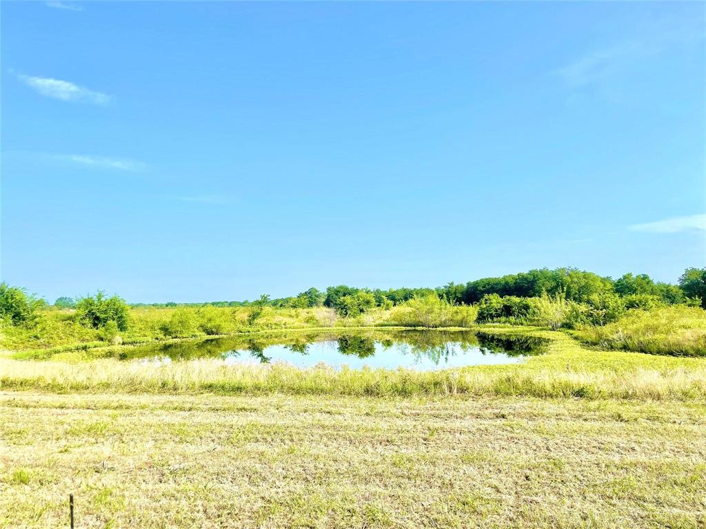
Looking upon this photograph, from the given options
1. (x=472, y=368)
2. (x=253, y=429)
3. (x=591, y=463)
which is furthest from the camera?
(x=472, y=368)

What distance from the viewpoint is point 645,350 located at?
752 inches

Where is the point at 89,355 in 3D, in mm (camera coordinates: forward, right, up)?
(21984, -14987, -5152)

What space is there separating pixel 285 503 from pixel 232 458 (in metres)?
1.66

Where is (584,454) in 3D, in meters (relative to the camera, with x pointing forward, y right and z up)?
(5.96, 3.56, -2.94)

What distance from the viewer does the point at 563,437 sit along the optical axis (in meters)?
6.65

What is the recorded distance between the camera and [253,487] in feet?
16.9

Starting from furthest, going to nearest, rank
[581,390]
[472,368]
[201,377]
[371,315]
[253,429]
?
1. [371,315]
2. [472,368]
3. [201,377]
4. [581,390]
5. [253,429]

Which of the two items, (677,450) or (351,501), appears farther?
(677,450)

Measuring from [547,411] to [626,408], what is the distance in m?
1.77

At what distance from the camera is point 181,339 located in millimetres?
30328

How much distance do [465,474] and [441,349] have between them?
18.7 meters

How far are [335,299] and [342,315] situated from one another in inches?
1155

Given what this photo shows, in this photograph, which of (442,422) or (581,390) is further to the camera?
(581,390)

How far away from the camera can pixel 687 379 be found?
31.1 feet

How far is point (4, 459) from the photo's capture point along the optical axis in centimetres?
610

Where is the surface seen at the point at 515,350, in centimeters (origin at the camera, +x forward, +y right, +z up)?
(2180, 915, -488)

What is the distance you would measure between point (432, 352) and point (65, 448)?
18.8 metres

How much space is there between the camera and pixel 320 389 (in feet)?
33.6

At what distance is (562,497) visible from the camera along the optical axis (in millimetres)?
4789

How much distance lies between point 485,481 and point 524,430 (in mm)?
2267

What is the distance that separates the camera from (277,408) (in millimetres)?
8711
